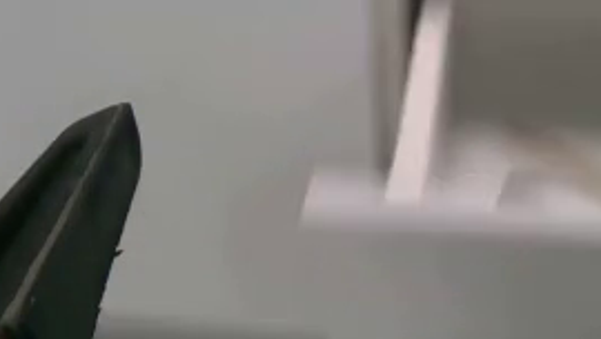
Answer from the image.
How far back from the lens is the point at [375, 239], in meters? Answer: 0.264m
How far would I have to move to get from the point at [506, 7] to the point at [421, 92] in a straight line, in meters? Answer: 0.103m
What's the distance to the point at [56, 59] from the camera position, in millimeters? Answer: 542mm
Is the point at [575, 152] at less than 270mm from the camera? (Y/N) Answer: N
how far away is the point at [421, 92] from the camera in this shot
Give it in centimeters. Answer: 41.6cm
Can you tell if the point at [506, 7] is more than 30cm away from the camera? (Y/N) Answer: Y
